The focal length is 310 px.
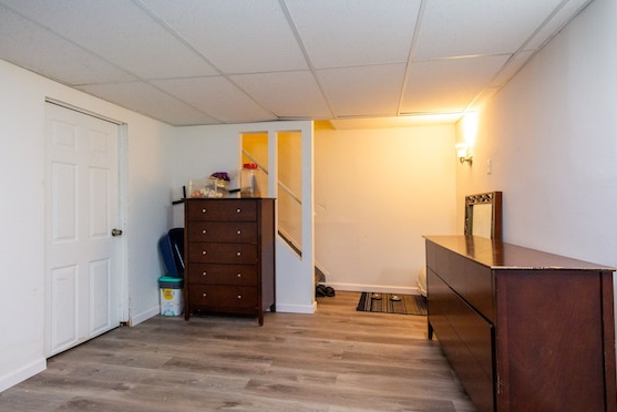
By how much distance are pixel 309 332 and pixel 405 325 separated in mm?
976

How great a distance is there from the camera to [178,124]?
12.2 ft

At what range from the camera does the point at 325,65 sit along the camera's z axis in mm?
2167

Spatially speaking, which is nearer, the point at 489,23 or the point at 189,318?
the point at 489,23

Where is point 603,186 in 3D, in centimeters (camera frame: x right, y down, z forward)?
(136, -9, 140)

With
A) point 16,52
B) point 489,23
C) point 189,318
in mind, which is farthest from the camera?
point 189,318

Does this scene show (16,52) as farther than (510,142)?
No

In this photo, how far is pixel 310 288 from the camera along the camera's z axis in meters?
3.48

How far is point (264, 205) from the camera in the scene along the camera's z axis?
322cm

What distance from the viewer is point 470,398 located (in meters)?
1.73

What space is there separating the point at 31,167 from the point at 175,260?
1617mm

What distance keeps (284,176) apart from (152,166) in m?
1.73

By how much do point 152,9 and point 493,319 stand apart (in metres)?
2.17

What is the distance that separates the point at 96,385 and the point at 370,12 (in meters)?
2.82

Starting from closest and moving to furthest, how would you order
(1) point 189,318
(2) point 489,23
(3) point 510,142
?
1. (2) point 489,23
2. (3) point 510,142
3. (1) point 189,318

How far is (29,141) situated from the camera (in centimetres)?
223

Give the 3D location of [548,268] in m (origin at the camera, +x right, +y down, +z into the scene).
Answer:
(1.01, 0.26, 1.27)

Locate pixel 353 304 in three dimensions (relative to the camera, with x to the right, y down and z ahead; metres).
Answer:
(0.56, 1.21, 3.75)

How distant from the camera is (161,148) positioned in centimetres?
360

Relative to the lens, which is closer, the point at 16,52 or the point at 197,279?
the point at 16,52

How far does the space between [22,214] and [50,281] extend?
603mm

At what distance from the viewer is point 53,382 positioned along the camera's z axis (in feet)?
6.91

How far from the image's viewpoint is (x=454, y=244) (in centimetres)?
227
